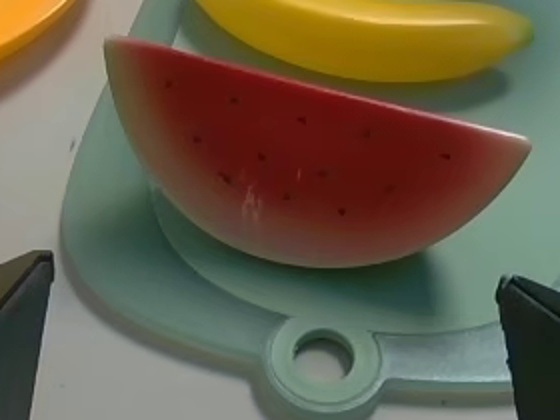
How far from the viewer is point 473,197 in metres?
0.217

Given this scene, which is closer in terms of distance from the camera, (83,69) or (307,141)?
(307,141)

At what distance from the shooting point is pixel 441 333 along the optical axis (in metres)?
0.233

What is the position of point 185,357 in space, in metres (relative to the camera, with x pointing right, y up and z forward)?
(-0.028, -0.044, 0.231)

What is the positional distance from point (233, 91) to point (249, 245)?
0.047 metres

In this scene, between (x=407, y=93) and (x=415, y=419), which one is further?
(x=407, y=93)

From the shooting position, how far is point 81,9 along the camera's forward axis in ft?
1.121

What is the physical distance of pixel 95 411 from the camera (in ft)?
0.726

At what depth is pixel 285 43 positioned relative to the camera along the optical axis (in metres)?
0.296

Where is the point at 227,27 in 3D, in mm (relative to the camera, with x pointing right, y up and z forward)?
(-21, 71, 309)

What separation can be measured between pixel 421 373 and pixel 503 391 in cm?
2.3

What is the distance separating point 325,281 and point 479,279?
47 millimetres

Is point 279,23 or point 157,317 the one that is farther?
point 279,23

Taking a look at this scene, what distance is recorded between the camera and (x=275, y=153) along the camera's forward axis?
224 mm

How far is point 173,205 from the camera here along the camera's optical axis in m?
0.262

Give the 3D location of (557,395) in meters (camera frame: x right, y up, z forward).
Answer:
(0.037, -0.025, 0.108)

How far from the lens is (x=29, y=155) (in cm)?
28.6

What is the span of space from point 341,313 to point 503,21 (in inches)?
4.86

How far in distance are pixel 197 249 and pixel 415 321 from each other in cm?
7.1

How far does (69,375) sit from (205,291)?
48 millimetres

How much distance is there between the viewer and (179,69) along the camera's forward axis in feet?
0.727
